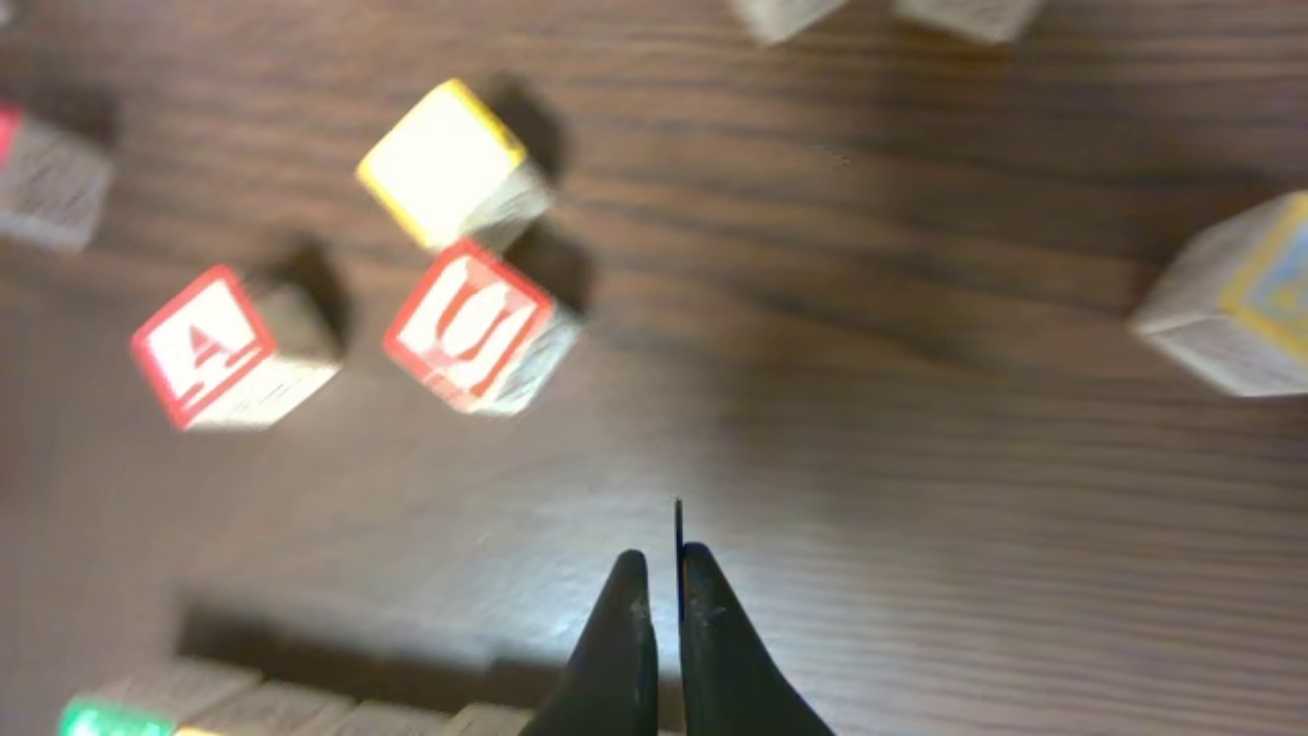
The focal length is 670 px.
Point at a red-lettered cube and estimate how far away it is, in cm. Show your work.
Pixel: (234, 348)
Endpoints: (163, 406), (306, 297)
Span in the image = sqrt((306 - 163)**2 + (406 - 297)**2) = 180 px
Actual span ~ 4.5 cm
Depth = focal length * actual span / span in the image = 670 * 4.5 / 180 = 16.8 cm
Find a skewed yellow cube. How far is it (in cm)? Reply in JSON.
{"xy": [442, 162], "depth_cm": 15.8}
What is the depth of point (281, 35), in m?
0.206
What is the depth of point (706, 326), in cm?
17.6
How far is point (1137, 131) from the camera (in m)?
0.165
